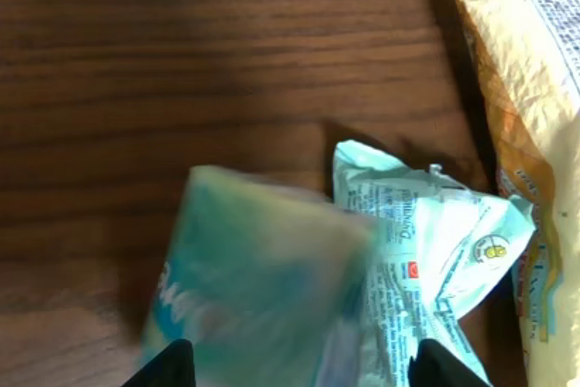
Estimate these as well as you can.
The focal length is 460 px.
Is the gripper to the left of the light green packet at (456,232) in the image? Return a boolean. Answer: True
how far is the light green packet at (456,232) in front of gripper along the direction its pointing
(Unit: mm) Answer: 62 mm.
